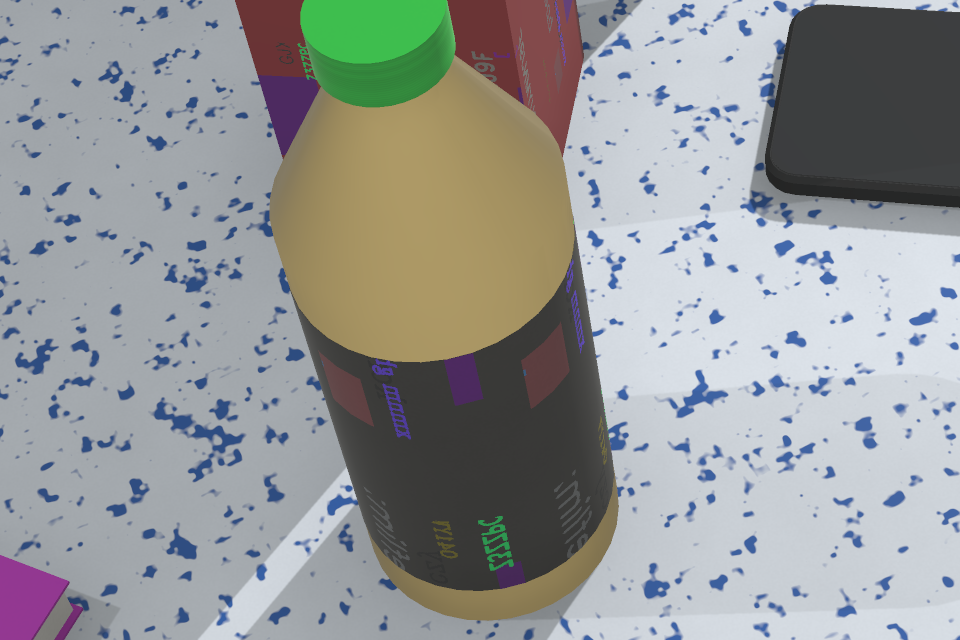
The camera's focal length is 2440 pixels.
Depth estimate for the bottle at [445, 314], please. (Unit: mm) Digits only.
520
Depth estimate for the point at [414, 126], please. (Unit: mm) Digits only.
501
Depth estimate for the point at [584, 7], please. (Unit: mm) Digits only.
747
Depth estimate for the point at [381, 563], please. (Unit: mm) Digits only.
632
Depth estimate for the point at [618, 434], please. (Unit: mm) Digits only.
651
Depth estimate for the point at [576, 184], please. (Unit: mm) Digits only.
705
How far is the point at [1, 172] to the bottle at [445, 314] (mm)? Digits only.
262
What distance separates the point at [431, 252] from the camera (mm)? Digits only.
512
